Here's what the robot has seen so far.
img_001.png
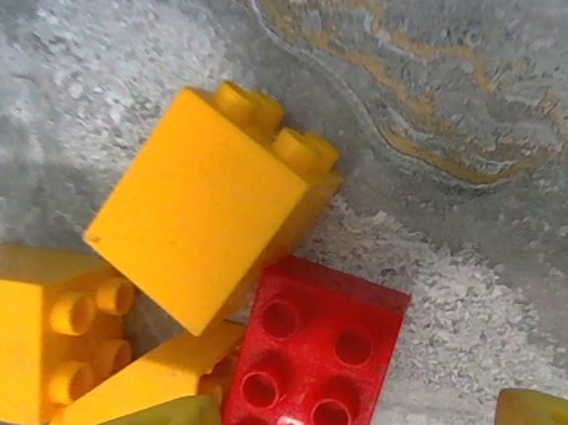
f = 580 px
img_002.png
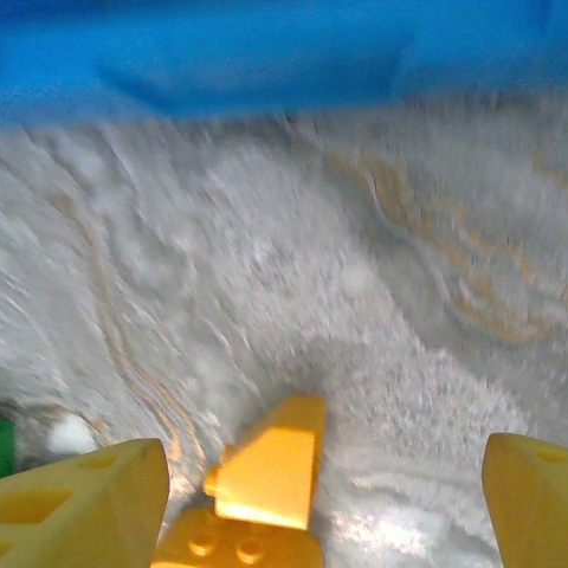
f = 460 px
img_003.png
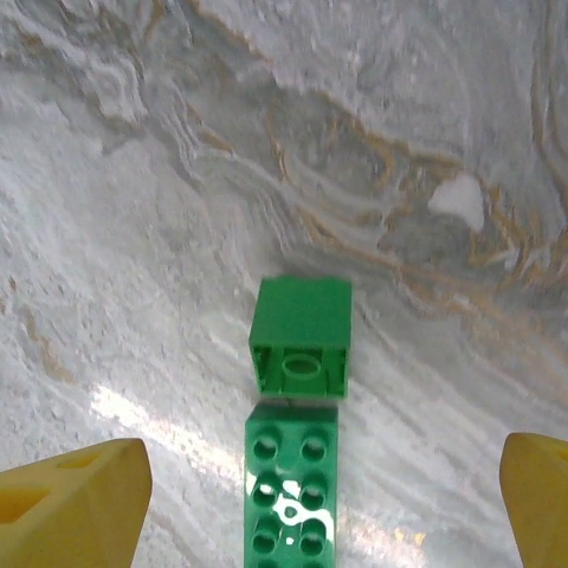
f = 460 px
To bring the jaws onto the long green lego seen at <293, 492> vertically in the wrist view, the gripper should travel 0.06 m down.
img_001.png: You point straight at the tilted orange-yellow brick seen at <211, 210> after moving 0.03 m to the left and 0.02 m up.
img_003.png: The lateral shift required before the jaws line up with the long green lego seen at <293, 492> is 0.01 m to the left.
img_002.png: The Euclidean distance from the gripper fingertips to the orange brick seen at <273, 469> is 0.05 m.
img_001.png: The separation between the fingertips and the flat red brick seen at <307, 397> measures 0.03 m.
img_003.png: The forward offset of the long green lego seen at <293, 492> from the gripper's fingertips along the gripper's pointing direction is 0.04 m.
